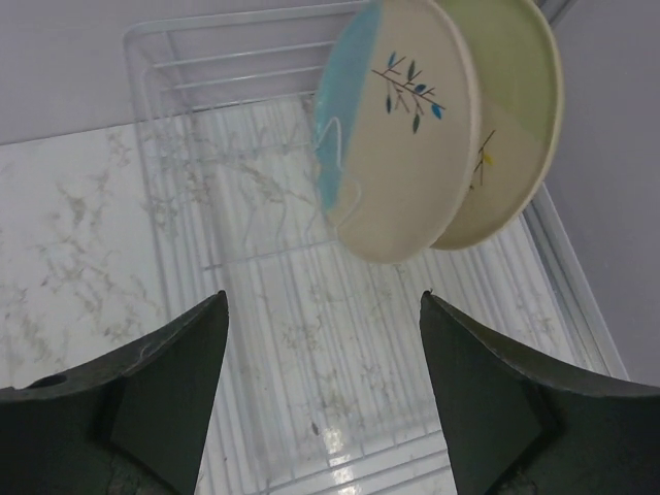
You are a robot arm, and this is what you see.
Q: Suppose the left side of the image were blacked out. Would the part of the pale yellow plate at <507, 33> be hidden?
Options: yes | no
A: no
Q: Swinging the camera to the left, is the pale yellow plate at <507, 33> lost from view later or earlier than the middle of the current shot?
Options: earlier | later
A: earlier
